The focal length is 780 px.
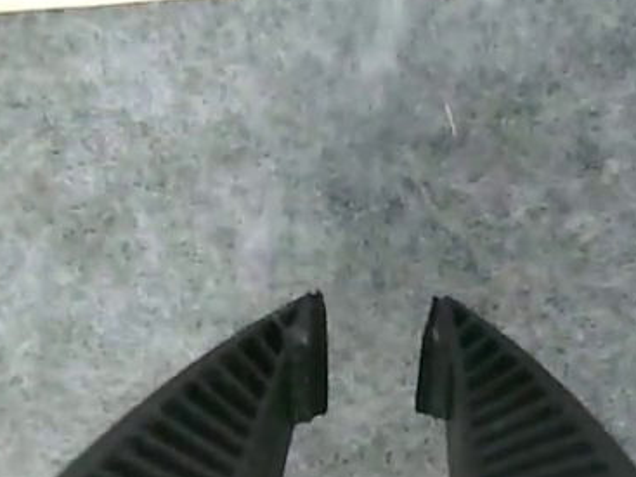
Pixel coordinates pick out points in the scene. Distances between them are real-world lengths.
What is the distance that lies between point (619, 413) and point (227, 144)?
88 mm

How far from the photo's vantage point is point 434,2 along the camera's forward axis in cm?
13.8

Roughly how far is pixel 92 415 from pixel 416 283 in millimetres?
65

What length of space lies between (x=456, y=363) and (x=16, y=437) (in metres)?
0.088

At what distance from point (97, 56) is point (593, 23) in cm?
9.0

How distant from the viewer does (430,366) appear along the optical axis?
4.77 inches

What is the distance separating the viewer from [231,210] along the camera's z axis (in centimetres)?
14.5

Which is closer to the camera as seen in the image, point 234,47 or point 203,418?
point 203,418

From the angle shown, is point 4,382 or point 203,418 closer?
point 203,418

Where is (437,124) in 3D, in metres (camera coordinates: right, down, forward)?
(0.022, -0.021, 0.140)

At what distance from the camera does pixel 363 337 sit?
146 mm

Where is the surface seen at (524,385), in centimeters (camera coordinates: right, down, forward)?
(2.9, 2.1, 10.8)

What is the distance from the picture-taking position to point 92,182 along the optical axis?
0.483 feet

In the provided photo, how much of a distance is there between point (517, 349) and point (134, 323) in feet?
0.236

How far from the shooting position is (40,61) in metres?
0.146

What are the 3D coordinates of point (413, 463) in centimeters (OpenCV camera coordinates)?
(1.8, 4.2, 14.8)

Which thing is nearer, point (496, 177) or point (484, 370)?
point (484, 370)

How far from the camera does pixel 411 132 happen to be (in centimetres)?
14.1

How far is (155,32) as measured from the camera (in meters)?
0.143

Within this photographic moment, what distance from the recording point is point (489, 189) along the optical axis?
14.1 cm

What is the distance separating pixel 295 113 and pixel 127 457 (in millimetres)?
70
